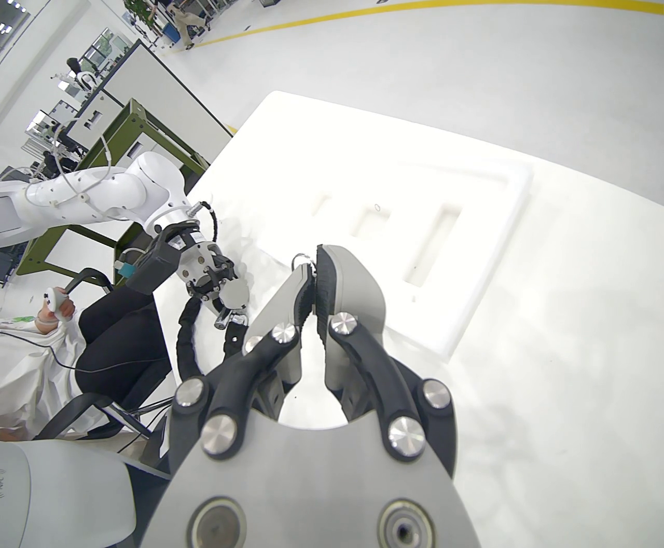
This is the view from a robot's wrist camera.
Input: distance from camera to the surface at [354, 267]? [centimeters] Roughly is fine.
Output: I'd estimate 11 cm.
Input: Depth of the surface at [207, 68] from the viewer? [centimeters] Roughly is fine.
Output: Maybe 356 cm.
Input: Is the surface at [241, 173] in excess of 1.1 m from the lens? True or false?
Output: false
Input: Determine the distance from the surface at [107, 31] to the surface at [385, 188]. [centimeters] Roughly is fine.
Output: Approximately 663 cm.
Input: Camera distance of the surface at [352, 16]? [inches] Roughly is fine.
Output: 76 in.
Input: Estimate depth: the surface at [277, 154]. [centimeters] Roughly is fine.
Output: Close to 54 cm.
